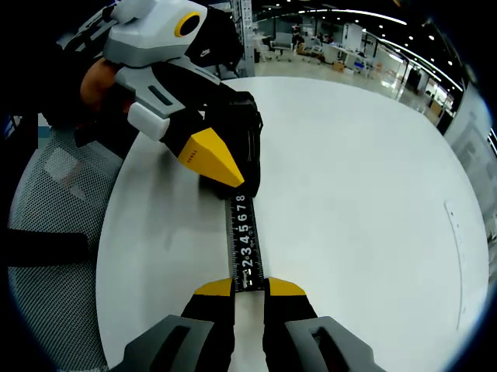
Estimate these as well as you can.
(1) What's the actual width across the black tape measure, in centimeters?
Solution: Around 2.4 centimeters.
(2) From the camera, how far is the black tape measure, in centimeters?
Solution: Around 10.9 centimeters.
